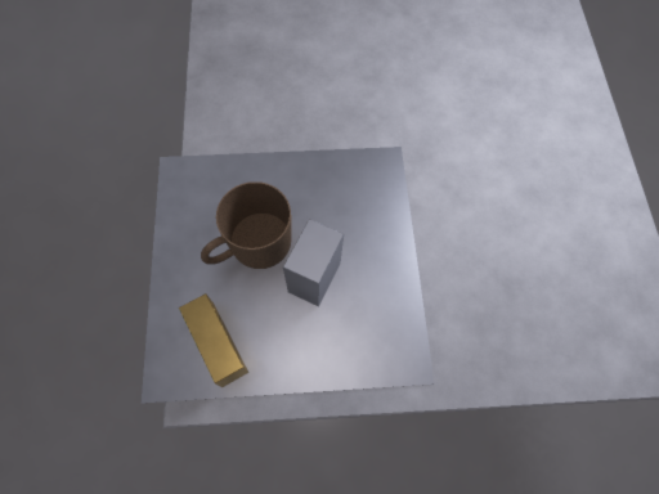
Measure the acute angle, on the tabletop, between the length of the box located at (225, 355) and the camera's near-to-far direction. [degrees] 33°
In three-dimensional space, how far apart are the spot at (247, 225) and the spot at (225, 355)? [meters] 0.185m
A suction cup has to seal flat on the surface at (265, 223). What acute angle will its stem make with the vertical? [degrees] 0°
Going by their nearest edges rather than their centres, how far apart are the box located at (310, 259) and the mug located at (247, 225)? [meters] 0.021m
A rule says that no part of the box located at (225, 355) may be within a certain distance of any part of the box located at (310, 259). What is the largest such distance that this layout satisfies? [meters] 0.088m
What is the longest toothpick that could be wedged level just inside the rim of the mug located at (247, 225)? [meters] 0.085m
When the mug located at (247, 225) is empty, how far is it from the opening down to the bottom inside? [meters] 0.078m
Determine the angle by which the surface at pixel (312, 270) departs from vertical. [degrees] 89°
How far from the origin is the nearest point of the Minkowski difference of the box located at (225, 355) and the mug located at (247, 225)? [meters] 0.040m
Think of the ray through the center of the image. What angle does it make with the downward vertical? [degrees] 22°
